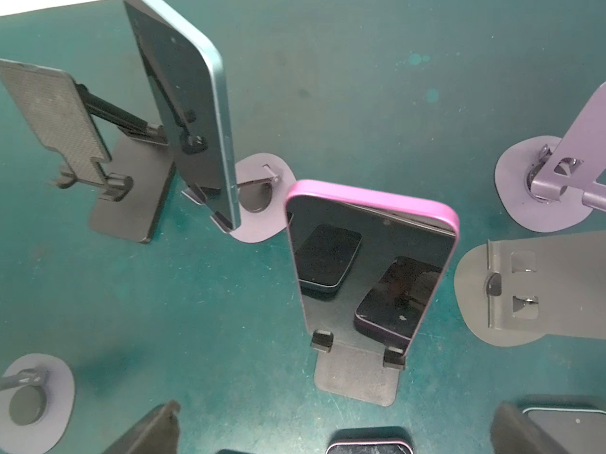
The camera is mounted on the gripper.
Would you say the claw sits to the left of the black phone stand @ (356, 382)?
Answer: yes
Moving the pink-edged phone @ (371, 270) so it sits at the black phone stand @ (356, 382): farther from the camera, or closer to the camera?
Answer: farther
Is the perpendicular distance from the pink-edged phone @ (371, 270) to the gripper's pointing axis greater than 0.8 cm?
Answer: yes
On screen, must the pink-edged phone @ (371, 270) move down or up to reach the black phone stand @ (356, 382)?
Answer: down
